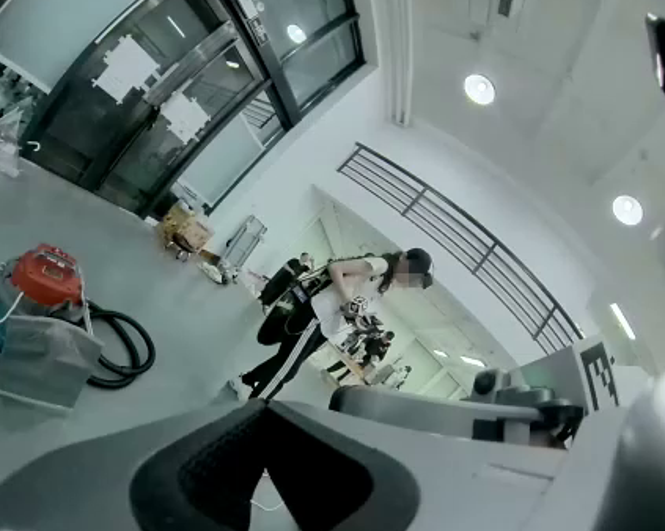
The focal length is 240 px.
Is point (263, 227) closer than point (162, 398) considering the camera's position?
No

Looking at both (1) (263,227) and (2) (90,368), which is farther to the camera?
(1) (263,227)

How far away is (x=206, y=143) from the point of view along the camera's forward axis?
258.5 cm

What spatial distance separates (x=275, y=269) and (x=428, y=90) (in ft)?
16.467

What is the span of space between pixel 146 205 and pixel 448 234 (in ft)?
15.434

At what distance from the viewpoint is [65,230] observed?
3.255ft

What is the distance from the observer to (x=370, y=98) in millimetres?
4267

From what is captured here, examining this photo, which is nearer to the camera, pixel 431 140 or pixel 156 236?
pixel 156 236

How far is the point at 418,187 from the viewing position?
451.1 cm

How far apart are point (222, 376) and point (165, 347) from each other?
47.9cm

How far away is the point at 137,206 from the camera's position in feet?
7.578

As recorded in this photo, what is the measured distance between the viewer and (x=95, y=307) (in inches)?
32.30

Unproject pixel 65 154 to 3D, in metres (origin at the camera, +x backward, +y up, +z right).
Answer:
(-1.260, 1.200, -2.430)

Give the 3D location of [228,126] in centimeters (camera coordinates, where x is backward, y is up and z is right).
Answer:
(-275.5, 191.2, -127.1)

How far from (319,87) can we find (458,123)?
2576 millimetres

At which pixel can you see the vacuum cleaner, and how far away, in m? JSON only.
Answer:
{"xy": [41, 325], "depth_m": 0.283}

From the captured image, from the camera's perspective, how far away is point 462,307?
3.899 metres

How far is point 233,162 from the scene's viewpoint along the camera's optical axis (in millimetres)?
3205
